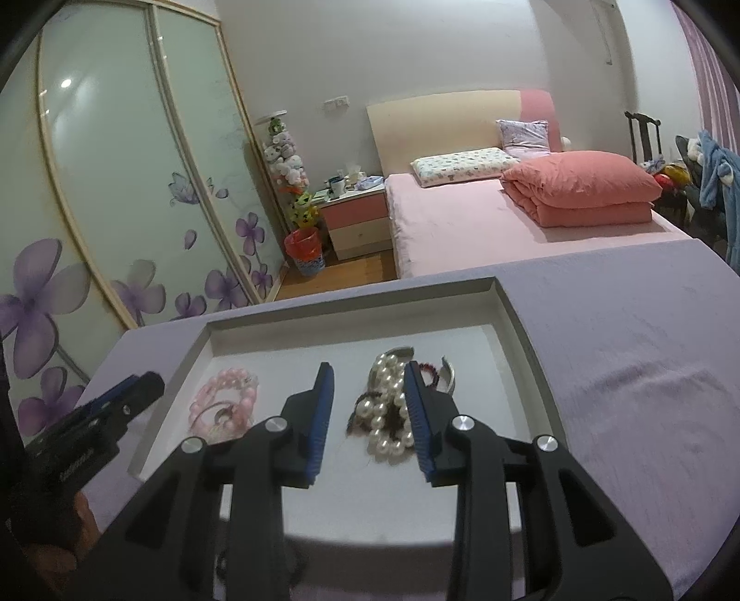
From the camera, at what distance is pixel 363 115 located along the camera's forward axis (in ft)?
5.615

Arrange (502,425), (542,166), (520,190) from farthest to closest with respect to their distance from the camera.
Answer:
1. (520,190)
2. (542,166)
3. (502,425)

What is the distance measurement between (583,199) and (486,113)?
1232mm

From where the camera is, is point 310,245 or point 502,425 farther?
point 310,245

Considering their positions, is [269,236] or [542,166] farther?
[269,236]

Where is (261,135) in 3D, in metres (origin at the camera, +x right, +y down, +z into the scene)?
(-0.788, -1.214, 1.711)

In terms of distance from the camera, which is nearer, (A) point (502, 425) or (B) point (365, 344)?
(A) point (502, 425)

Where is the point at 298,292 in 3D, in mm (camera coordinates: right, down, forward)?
(-468, -57, 1839)

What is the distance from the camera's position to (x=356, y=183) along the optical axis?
72.95 inches

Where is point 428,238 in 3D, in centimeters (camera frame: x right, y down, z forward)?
(22.9, -23.9, 105.3)

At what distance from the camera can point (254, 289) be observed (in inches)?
62.96

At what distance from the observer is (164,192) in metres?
0.965

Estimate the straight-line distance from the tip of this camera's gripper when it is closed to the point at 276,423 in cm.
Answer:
6.2

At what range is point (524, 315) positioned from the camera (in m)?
0.237

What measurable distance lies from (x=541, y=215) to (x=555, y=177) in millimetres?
166

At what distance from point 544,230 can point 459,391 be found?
99.9cm

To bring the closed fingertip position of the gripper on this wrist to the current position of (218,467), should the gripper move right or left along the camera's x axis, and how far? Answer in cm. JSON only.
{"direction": "left", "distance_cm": 4.0}

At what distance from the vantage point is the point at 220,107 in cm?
136.0

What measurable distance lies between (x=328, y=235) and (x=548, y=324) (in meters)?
1.940

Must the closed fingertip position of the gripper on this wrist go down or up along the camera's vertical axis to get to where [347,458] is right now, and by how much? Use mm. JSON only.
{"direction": "down", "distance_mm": 71}

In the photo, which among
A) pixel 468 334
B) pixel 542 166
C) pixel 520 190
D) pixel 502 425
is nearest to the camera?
pixel 502 425

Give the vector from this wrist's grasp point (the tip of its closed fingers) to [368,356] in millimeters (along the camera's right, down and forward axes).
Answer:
(-2, 12, 119)

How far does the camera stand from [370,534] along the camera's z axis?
0.126 metres

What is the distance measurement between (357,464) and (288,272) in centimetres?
205.3

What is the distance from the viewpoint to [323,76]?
5.028ft

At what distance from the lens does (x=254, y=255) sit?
5.574 feet

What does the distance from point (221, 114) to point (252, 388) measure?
1.922 m
